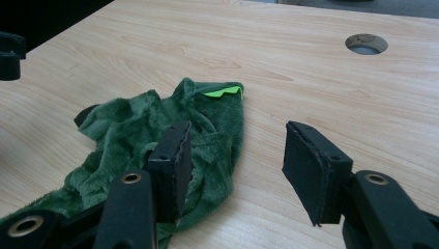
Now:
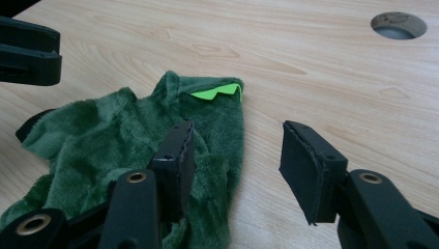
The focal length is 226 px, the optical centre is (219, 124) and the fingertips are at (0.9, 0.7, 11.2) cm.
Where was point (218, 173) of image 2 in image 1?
[225, 144]
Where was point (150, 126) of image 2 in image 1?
[172, 117]
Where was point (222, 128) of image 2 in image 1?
[227, 117]
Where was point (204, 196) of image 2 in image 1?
[214, 159]
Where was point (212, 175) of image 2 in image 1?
[221, 145]
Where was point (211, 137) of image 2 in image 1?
[219, 124]
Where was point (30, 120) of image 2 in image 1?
[84, 111]
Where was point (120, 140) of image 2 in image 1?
[149, 127]
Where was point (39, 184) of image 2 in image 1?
[91, 157]
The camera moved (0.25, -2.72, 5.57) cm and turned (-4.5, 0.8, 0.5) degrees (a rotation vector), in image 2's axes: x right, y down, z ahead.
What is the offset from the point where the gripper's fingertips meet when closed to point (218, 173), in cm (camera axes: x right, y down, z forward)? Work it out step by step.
Same point in image 1: (225, 144)
Lens distortion: small
Corrected for the turn = (225, 144) rotated by (4.5, -0.8, -0.5) degrees = (222, 126)
Shift in y = 126 - 173 = -47 px
Pixels from centre = 126 - 124 = 2 px
Depth = (focal length * move down - pixels from centre * move ahead) / shift = (226 * (-2.72) - 2 * 5.57) / (-47) = (-614.72 - 11.14) / (-47) = -625.86 / (-47) = 13.3 cm
Right of the camera = (x - centre x) * depth / focal length = (218 - 219) * 13.3 / 226 = -0.1 cm
Down from the camera = (y - centre y) * depth / focal length = (173 - 124) * 13.3 / 226 = 2.9 cm
Offset = (right, down, depth) - fingertips = (-0.1, 2.9, 13.3) - (0.9, 0.7, 11.2) = (-1.0, 2.2, 2.1) cm
Between the fingers? no
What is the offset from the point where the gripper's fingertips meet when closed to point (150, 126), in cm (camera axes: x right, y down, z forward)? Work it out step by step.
Same point in image 1: (172, 117)
Lens distortion: small
Corrected for the turn = (172, 117) rotated by (4.5, -0.8, -0.5) degrees = (168, 100)
Shift in y = 100 - 126 = -26 px
Pixels from centre = 100 - 124 = -24 px
Depth = (focal length * move down - pixels from centre * move ahead) / shift = (226 * (-2.72) - (-24) * 5.57) / (-26) = (-614.72 - (-133.68)) / (-26) = -481.04 / (-26) = 18.5 cm
Right of the camera = (x - centre x) * depth / focal length = (150 - 219) * 18.5 / 226 = -5.6 cm
Down from the camera = (y - centre y) * depth / focal length = (126 - 124) * 18.5 / 226 = 0.2 cm
Offset = (right, down, depth) - fingertips = (-5.6, 0.2, 18.5) - (0.9, 0.7, 11.2) = (-6.5, -0.5, 7.3) cm
Between the fingers? no
